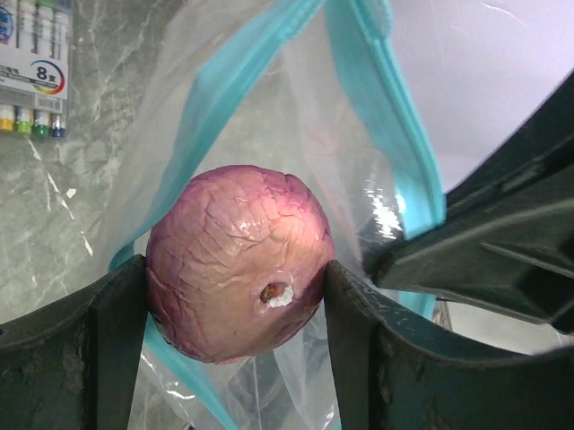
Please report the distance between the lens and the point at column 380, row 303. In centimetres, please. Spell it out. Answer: Ten centimetres.
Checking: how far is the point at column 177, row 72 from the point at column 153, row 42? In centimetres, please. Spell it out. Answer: Three centimetres.
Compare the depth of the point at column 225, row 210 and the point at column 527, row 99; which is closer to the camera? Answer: The point at column 225, row 210.
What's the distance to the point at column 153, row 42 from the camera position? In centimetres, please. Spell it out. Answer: Thirty-seven centimetres.
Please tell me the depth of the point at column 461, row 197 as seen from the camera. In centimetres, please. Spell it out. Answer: Thirteen centimetres.
